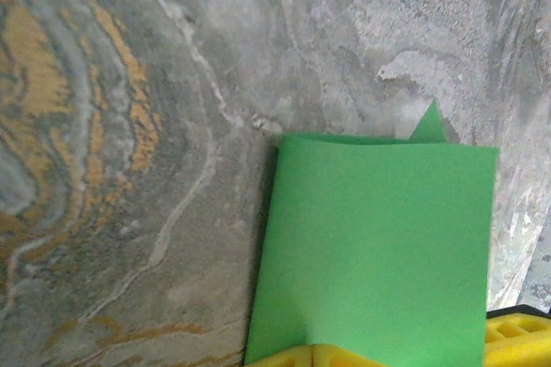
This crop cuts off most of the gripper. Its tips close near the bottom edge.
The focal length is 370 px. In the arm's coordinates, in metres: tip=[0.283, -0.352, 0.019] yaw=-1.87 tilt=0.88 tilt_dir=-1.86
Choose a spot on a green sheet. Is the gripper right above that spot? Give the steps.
Green sheet: pixel (374, 271)
Where the gripper would land: (298, 356)
Gap right in the image ≈ 0.017 m
Gap up in the image ≈ 0.022 m
Image right, in the arm's axes = (cos(yaw), sin(yaw)) = (cos(-1.87), sin(-1.87)) = (-0.295, -0.956)
Image up, in the arm's axes = (-sin(yaw), cos(yaw)) = (0.956, -0.295)
Move = gap right × image right + gap up × image up = 0.017 × (-0.295, -0.956) + 0.022 × (0.956, -0.295) = (0.016, -0.023) m
New position = tip + move = (0.283, -0.352) + (0.016, -0.023) = (0.299, -0.375) m
Distance to move = √(0.016² + (-0.023)²) = 0.028 m
Lined up (within 0.02 m)? 0.028 ≥ 0.02, so no
